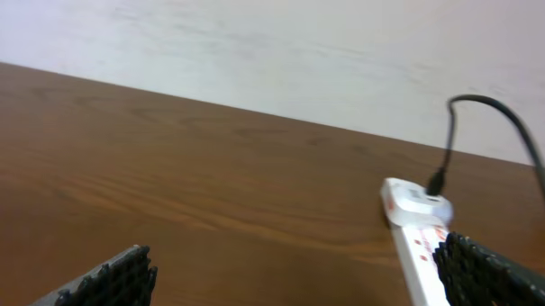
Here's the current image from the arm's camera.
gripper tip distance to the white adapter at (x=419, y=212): 27 centimetres.
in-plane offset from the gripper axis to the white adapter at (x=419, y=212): Right 15 centimetres, down 11 centimetres.
